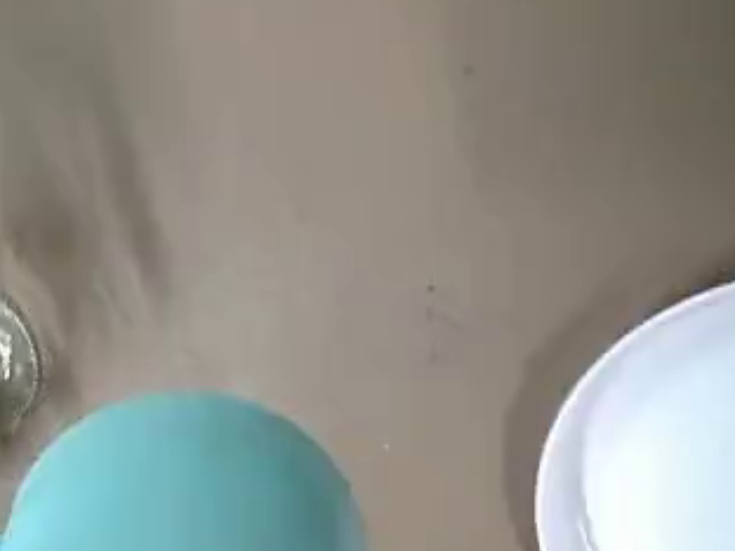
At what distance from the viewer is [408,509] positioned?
0.387 metres

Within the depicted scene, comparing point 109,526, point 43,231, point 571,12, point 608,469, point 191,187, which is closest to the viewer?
point 109,526

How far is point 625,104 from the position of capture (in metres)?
0.323

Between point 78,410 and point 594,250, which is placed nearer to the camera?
point 594,250

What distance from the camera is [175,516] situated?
0.119 metres

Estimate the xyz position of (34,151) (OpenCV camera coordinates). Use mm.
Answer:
(-151, -56, 403)

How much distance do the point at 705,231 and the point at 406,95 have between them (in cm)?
11.3

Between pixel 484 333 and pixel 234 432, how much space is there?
0.226 metres

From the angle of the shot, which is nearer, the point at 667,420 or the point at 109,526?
the point at 109,526

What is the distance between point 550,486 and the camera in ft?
1.140

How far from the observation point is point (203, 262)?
1.277 ft

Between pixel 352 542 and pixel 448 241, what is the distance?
226 millimetres

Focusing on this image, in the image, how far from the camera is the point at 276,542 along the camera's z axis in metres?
0.119

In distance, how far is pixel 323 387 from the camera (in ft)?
1.265

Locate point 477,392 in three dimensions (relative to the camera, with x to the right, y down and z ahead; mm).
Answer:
(42, 46, 365)

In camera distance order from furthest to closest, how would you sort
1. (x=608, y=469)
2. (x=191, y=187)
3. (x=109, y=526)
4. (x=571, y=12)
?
(x=191, y=187) → (x=608, y=469) → (x=571, y=12) → (x=109, y=526)

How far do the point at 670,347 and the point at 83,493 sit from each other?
246mm

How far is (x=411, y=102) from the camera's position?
345 millimetres

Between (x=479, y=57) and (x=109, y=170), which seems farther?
(x=109, y=170)

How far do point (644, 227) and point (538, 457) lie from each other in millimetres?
98

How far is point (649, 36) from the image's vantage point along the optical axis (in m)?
0.316

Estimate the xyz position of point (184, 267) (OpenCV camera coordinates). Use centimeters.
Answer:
(-8.0, -0.3, 39.3)

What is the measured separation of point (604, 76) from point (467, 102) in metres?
0.046
